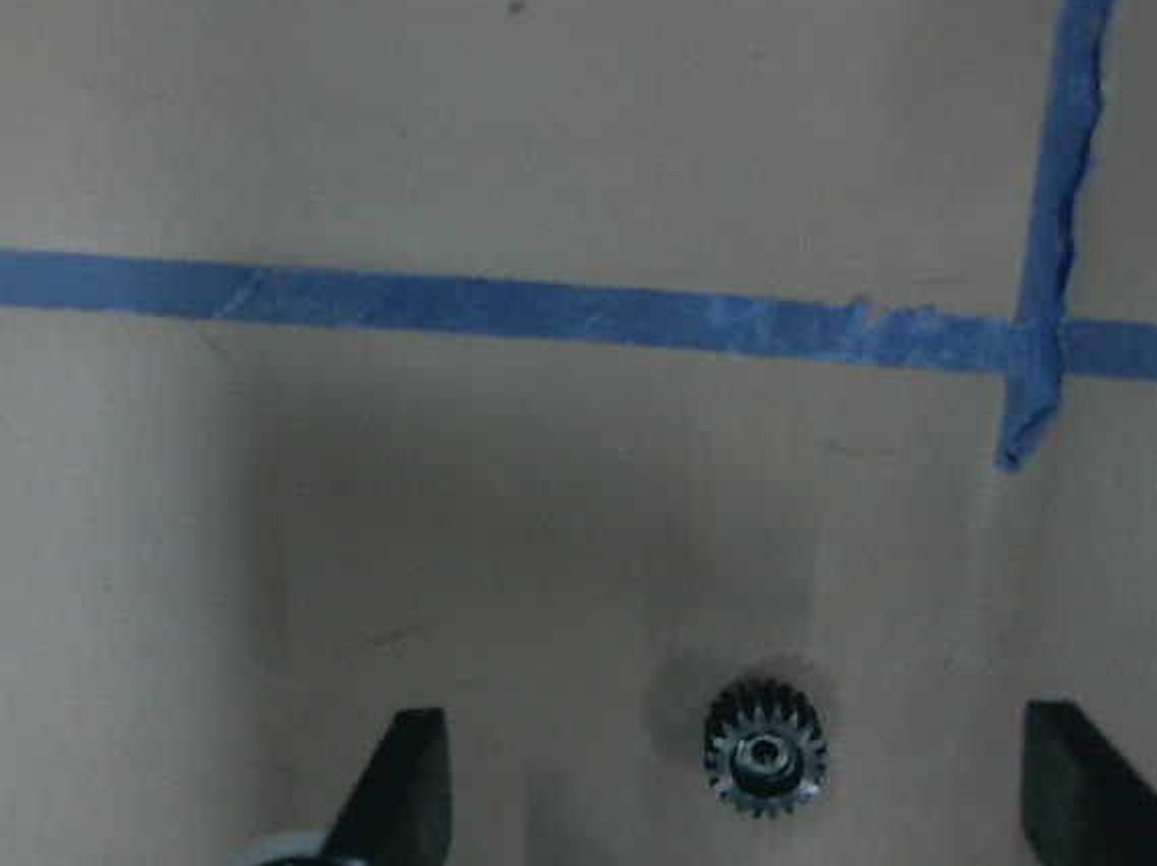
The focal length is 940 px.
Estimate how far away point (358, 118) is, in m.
0.159
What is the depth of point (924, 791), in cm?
17.8
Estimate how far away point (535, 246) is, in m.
0.162
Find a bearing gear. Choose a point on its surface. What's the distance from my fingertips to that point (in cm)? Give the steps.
Where the fingertips would meet: at (729, 723), depth ≈ 16.0 cm
Bearing gear: at (765, 749), depth ≈ 17.1 cm
Forward = object depth - fingertip depth = 17.1 - 16.0 = 1.1 cm
Right of the fingertips ≈ 0.7 cm
Down from the fingertips ≈ 0.9 cm
Total distance = √(forward² + right² + down²) = √(1.1² + 0.7² + 0.9²) = 1.6 cm
